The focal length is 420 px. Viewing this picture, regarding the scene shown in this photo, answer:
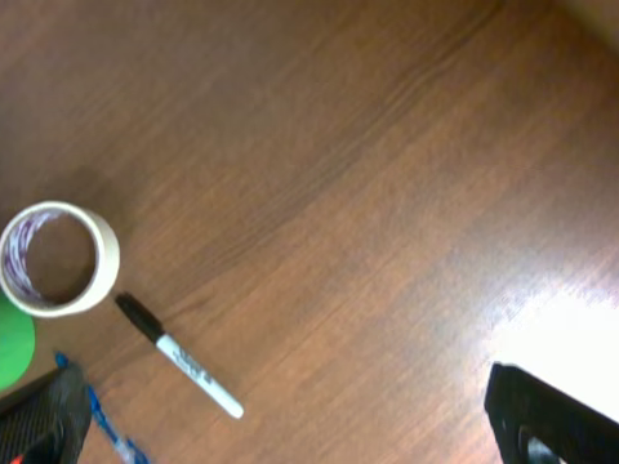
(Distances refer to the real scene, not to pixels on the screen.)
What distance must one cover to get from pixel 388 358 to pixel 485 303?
0.285 feet

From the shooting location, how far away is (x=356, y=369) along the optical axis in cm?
32.9

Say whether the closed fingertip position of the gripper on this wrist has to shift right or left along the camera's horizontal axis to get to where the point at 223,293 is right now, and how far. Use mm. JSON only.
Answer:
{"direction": "left", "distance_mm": 65}

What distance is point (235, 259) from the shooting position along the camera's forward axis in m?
0.338

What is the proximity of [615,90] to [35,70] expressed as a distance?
487mm

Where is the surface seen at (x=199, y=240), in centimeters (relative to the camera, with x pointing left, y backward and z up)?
(9.0, -34.0, -0.7)

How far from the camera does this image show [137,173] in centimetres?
34.5

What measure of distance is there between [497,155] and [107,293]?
0.335 m

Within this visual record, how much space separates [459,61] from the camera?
0.347 metres

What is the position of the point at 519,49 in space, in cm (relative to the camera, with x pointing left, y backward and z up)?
(-17.1, -34.6, 14.9)

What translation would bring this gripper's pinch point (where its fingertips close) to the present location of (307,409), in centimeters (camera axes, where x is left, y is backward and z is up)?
(-0.3, -23.3, -10.4)

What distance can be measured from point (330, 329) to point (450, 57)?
0.795ft

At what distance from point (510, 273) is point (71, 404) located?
1.057ft

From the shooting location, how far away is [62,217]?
0.343 meters

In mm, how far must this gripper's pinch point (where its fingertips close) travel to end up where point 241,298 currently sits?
246

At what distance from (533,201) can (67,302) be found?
15.20 inches

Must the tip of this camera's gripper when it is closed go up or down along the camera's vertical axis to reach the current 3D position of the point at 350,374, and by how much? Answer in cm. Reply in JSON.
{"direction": "down", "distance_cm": 7.7}

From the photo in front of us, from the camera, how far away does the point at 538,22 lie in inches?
13.68

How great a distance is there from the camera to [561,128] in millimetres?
340

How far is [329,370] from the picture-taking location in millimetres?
329

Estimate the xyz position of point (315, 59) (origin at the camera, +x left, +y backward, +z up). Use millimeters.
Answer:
(-5, -350, 144)

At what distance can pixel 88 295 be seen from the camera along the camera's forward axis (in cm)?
31.6
